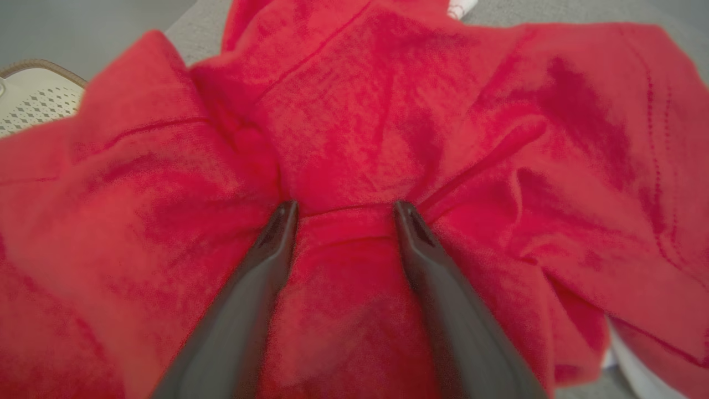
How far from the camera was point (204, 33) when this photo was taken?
13.6 centimetres

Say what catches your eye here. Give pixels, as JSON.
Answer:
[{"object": "red cloth", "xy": [355, 111]}, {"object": "pale perforated basket", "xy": [34, 94]}]
